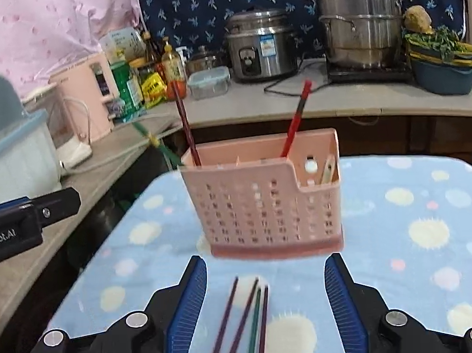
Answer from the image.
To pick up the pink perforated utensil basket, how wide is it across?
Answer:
Approximately 17.6 cm.
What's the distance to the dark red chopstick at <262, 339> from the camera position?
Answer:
Approximately 28.8 cm.
